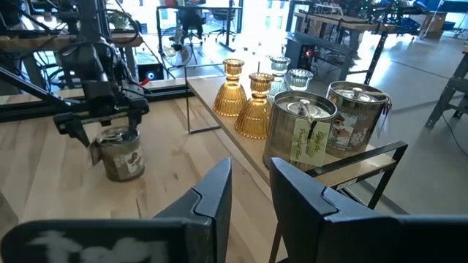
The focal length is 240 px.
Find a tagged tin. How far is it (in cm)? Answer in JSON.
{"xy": [303, 110], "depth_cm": 26.8}
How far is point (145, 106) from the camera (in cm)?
53.1
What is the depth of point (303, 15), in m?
3.477
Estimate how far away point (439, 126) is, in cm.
256.3
